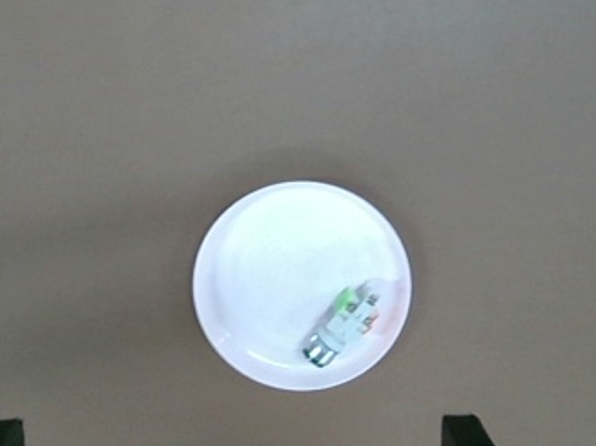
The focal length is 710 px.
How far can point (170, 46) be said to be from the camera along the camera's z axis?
22.83 inches

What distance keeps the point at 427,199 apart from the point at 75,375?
351mm

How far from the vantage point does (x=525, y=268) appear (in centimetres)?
61.7

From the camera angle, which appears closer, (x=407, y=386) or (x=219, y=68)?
(x=219, y=68)

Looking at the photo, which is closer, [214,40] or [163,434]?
[214,40]

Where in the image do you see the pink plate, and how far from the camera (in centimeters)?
(277, 255), 60.9 centimeters

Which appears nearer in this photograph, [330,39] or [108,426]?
[330,39]

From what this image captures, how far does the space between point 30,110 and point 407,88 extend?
0.321 m

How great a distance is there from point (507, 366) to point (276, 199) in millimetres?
254

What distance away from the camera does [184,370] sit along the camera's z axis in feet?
2.099

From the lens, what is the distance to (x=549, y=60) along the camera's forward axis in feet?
1.902

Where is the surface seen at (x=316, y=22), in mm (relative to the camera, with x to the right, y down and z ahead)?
(15, -166, 575)

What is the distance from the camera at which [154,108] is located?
59.1 cm

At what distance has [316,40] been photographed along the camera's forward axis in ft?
1.896

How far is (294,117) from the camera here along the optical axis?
1.941ft

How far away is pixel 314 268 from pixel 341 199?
2.56 inches

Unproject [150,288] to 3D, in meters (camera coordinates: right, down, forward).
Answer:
(-0.130, 0.057, 0.624)

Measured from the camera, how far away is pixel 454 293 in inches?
24.51
